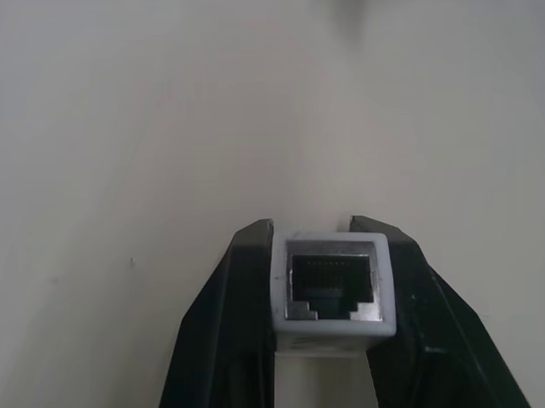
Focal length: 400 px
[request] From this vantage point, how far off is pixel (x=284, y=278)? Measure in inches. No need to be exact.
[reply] Approx. 3 inches
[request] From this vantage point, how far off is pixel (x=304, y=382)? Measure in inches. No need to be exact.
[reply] Approx. 3 inches
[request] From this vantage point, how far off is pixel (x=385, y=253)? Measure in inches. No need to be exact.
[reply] Approx. 3 inches
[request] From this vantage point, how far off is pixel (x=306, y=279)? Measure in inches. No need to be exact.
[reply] Approx. 3 inches
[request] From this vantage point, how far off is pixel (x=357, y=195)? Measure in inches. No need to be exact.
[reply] Approx. 4 inches
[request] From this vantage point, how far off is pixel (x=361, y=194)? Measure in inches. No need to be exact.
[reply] Approx. 4 inches
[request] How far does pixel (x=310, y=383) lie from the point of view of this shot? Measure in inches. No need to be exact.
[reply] Approx. 3 inches
